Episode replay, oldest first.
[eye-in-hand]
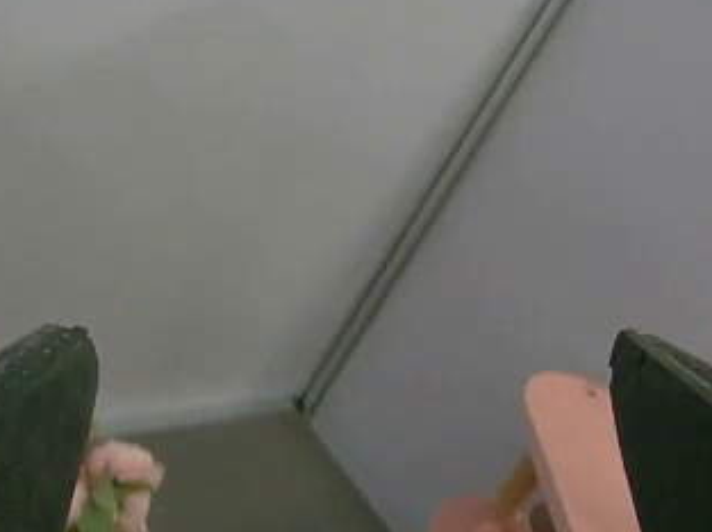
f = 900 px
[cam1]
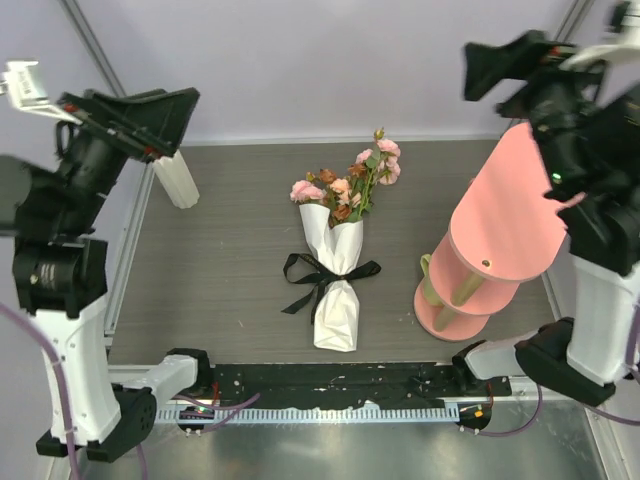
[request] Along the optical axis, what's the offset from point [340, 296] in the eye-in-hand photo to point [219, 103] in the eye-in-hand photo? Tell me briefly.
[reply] Close to -32.6 centimetres.
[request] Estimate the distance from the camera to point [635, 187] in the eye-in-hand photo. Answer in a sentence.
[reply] It's 95.0 centimetres away.
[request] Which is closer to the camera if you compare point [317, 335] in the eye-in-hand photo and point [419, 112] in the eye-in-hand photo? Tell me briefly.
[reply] Point [419, 112] in the eye-in-hand photo.
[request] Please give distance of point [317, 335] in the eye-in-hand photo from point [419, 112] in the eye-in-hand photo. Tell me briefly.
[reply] approx 33.6 centimetres
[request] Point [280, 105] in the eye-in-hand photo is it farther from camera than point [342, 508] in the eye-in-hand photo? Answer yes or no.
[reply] no
